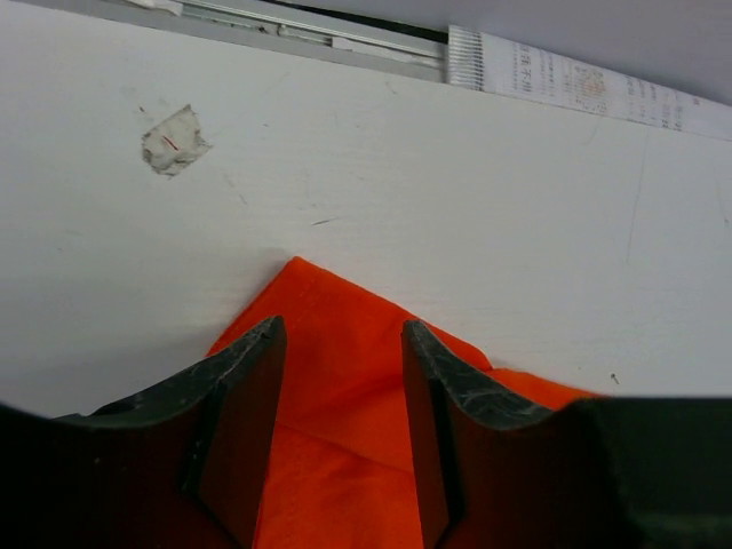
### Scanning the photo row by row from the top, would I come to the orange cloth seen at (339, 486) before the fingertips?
no

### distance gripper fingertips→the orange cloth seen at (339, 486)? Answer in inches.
3.1

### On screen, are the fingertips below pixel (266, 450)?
no

